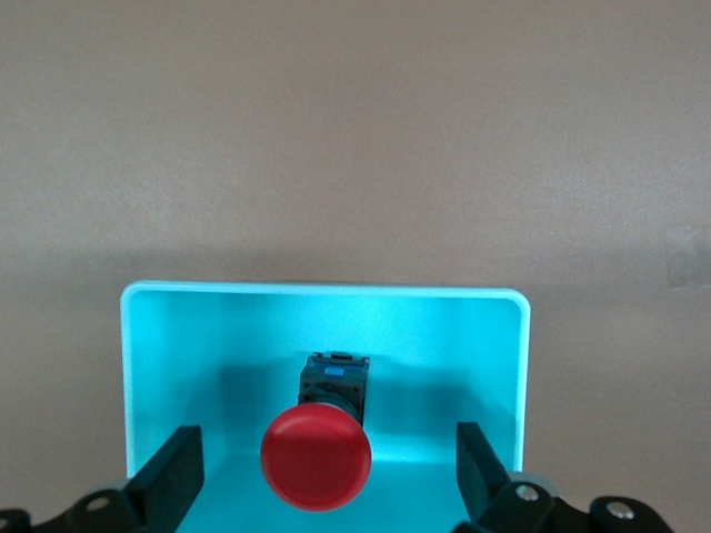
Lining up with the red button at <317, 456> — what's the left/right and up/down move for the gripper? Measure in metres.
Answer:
0.004 m to the left and 0.000 m down, then it's aligned.
